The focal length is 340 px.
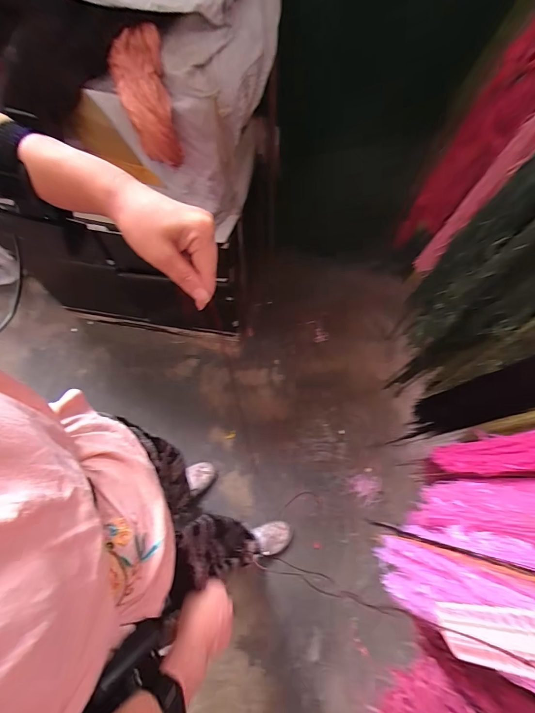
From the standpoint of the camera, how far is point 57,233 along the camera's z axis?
87.9cm

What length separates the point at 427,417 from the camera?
0.769 meters

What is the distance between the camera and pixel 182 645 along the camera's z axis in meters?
0.379

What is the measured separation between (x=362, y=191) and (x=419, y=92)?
0.403 metres

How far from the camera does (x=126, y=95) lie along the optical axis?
0.540 metres

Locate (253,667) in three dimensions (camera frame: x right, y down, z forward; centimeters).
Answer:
(-4.2, 93.9, 101.1)

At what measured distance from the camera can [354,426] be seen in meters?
1.278

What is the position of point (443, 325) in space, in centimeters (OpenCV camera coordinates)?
(37.1, -6.6, 70.6)

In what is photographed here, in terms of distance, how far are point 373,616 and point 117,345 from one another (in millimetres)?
1298

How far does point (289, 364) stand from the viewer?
1.375 m

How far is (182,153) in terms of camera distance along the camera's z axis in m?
0.589

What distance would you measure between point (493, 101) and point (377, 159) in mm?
421

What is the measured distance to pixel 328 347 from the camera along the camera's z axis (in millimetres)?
1391

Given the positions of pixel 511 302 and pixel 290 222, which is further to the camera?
pixel 290 222

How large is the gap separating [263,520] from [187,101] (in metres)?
1.167

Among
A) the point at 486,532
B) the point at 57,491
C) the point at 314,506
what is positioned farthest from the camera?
the point at 314,506

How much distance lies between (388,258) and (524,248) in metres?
0.929

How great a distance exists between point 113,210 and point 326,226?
3.985 feet

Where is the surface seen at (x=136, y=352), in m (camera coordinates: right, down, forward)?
(-0.528, -0.015, 1.351)

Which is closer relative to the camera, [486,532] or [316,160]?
[486,532]

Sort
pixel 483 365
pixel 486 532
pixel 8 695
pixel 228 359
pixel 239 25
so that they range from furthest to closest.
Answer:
pixel 228 359
pixel 483 365
pixel 239 25
pixel 486 532
pixel 8 695

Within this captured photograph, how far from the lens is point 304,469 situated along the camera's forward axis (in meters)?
1.204

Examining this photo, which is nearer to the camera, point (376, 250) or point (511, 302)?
point (511, 302)
